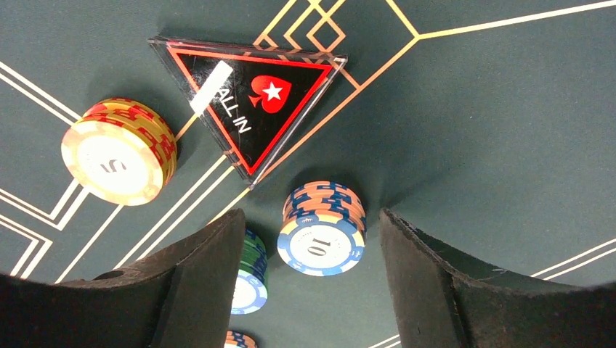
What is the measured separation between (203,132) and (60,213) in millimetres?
102

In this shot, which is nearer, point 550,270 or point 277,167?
point 277,167

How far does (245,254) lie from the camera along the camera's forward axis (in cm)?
15.5

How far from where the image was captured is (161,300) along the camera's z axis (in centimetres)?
6.9

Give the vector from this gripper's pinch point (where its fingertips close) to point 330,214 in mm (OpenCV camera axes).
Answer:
(9, -11, -11)

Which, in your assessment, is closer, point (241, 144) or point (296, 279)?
point (241, 144)

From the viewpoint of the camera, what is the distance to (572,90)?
0.390 feet

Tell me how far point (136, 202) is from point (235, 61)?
0.246 ft

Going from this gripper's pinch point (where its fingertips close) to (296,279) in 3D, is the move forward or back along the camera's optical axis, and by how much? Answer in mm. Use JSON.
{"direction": "forward", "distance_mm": 41}

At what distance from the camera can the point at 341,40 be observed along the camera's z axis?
113mm

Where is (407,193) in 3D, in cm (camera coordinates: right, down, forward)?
(4.4, 0.7, 15.0)

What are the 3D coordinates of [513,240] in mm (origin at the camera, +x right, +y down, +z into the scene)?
(105, 32, 163)

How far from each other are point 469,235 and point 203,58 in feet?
0.492

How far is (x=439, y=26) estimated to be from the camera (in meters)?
0.109

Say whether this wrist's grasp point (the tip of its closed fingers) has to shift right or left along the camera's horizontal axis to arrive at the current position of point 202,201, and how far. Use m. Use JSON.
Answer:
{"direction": "left", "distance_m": 0.054}

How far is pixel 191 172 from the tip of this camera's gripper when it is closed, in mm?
63

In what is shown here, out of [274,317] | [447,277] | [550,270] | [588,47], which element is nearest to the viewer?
[447,277]

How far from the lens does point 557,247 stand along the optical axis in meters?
0.165

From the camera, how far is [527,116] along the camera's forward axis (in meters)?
0.125

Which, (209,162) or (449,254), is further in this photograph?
(209,162)

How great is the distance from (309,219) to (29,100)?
0.130 meters

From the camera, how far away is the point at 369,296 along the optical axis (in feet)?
0.642

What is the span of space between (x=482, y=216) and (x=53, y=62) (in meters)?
0.200

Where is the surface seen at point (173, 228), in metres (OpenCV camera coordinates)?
(-0.076, 0.027, 0.171)

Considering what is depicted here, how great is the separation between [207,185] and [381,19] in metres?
0.105

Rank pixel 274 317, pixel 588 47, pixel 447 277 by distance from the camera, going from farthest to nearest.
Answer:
pixel 274 317
pixel 588 47
pixel 447 277

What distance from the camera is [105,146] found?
0.120m
